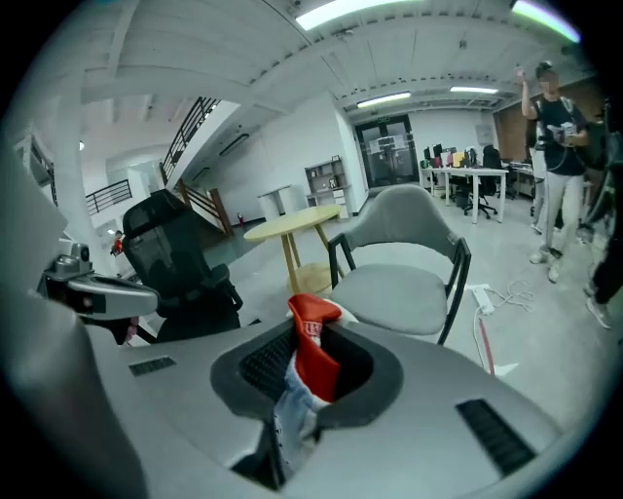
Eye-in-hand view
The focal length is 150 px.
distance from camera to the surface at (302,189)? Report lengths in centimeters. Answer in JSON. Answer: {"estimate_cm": 341.9}
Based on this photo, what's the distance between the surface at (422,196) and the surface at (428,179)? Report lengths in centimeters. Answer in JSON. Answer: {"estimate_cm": 479.7}
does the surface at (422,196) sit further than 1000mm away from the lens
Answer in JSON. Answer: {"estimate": false}
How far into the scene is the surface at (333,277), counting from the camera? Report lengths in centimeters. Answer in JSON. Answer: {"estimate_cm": 63.8}
